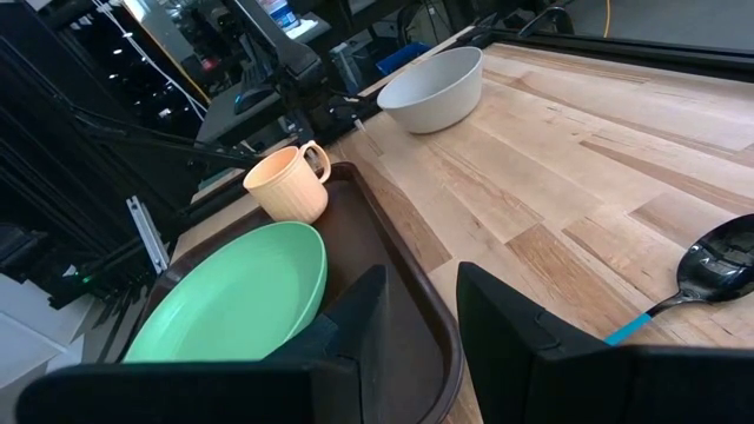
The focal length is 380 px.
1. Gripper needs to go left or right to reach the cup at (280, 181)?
left
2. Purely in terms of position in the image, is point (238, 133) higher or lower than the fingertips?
higher
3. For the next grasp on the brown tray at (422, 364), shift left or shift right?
right
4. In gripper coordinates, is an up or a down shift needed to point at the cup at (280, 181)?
down
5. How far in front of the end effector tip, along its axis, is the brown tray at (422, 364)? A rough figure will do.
0.14 m
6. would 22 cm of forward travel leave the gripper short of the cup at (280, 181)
yep
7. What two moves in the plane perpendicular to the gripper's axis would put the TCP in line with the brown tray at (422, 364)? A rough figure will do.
0.02 m to the right / 0.16 m down
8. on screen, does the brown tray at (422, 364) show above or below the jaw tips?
below
